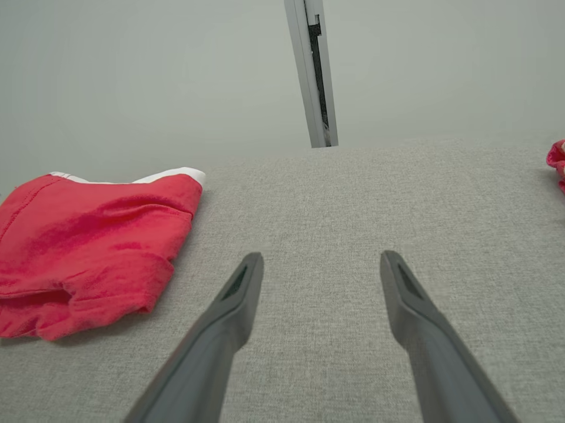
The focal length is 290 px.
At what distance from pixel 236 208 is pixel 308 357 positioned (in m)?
0.17

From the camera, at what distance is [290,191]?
29.9cm

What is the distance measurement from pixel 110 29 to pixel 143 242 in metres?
0.62

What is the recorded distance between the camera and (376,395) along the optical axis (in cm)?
13.0

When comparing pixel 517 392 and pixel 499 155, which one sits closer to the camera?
pixel 517 392

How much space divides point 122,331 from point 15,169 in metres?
0.96

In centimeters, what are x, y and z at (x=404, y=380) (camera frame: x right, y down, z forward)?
(6.0, 8.4, 13.1)

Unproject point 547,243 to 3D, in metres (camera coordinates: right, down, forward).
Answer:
(0.180, 0.021, 0.175)

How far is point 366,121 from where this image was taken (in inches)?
26.00

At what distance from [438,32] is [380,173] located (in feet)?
1.40

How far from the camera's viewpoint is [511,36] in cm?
50.9

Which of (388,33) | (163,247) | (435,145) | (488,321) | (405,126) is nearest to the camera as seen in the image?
(488,321)

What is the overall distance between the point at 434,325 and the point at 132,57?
0.77 meters

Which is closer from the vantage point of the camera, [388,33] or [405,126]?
[388,33]

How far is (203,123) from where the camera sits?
0.72 metres

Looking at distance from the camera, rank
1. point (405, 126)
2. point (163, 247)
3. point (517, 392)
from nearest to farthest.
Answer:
point (517, 392)
point (163, 247)
point (405, 126)

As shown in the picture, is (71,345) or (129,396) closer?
(129,396)

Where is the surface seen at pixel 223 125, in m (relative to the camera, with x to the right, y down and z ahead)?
(-0.136, -0.200, 0.715)

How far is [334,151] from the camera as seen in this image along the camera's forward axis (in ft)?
1.28

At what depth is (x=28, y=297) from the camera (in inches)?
8.23

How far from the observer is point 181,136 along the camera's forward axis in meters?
0.75

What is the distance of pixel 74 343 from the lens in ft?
0.65

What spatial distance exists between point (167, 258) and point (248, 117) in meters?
0.53
